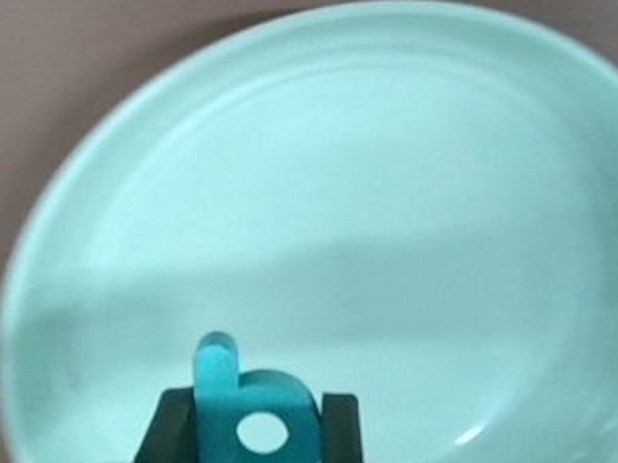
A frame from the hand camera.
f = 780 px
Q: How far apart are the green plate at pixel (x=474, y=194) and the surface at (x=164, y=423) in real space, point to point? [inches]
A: Somewhere around 4.5 inches.
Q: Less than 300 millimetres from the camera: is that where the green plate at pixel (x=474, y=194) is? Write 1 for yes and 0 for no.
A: 1
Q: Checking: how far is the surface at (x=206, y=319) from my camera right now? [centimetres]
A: It's 22.5 centimetres away.
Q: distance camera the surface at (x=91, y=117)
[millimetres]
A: Around 202 millimetres.
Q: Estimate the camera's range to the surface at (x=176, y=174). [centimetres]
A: About 20.5 centimetres.
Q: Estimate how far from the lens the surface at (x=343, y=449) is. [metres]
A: About 0.139 metres.
